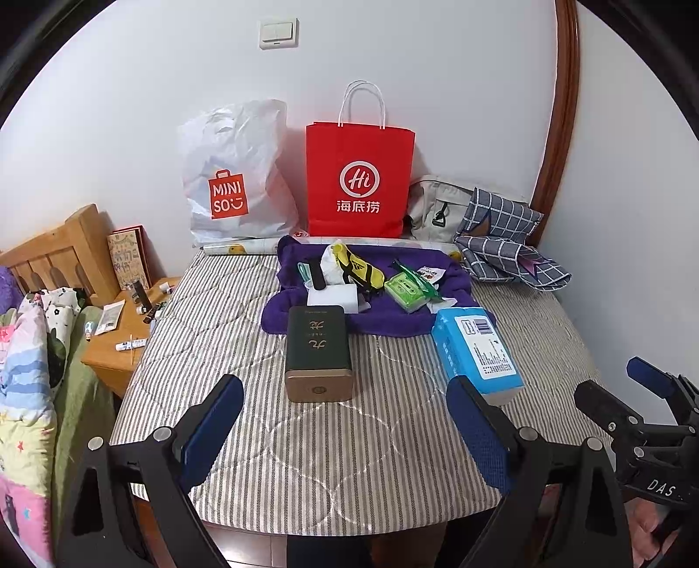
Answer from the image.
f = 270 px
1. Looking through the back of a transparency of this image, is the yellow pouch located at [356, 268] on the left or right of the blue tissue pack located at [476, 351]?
Right.
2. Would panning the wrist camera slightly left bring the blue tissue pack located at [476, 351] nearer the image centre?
No.
